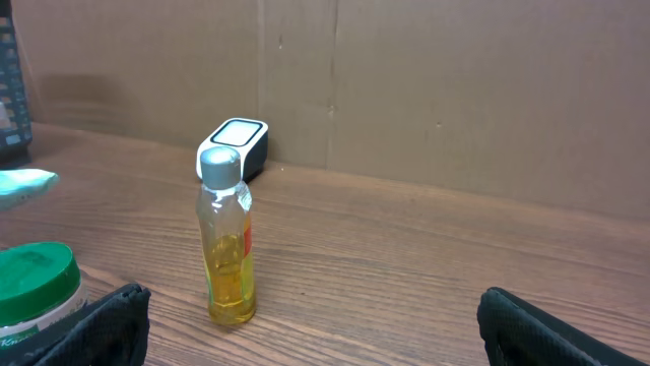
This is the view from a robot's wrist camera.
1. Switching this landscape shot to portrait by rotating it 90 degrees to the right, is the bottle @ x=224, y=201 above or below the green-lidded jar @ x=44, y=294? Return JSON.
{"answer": "below"}
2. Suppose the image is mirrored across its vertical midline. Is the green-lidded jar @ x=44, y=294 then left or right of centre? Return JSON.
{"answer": "right"}
